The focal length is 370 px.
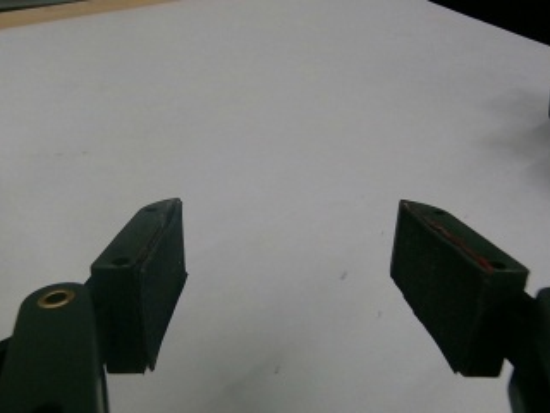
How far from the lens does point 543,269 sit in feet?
0.627

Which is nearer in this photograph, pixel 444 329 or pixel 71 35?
pixel 444 329

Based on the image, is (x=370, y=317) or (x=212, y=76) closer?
(x=370, y=317)

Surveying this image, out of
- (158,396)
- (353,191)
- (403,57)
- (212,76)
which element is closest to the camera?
(158,396)

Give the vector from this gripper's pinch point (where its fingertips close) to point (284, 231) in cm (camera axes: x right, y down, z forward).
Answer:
(0.2, 0.5, 7.1)

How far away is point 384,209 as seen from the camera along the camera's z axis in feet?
0.673

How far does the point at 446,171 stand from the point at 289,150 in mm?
97

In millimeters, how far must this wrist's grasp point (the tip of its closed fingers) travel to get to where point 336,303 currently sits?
62

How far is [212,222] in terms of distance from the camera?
182 millimetres

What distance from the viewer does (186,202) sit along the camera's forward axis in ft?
0.619

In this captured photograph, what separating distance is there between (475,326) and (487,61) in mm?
366

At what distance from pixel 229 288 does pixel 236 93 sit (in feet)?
0.515

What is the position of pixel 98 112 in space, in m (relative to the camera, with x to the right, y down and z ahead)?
(-0.111, -0.059, 0.229)

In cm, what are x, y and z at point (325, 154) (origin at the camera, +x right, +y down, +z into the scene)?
(3.1, -3.2, 23.1)

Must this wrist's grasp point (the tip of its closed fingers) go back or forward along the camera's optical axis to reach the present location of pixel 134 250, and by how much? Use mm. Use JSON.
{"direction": "back", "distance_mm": 40}

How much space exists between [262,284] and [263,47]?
234 millimetres

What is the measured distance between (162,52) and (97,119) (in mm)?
100

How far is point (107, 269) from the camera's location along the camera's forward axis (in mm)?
68

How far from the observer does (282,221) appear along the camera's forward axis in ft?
0.621

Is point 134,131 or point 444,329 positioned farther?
point 134,131

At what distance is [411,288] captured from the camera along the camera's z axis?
3.75 inches

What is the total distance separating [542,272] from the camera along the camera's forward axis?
190 millimetres

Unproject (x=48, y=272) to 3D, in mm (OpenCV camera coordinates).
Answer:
(-95, 28, 151)

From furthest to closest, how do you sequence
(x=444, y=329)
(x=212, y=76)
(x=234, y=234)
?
(x=212, y=76) → (x=234, y=234) → (x=444, y=329)

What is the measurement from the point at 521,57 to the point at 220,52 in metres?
0.297

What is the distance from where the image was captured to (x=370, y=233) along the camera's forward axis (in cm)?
19.1

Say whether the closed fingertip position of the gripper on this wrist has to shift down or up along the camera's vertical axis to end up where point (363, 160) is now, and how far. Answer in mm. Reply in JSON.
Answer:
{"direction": "up", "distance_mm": 35}
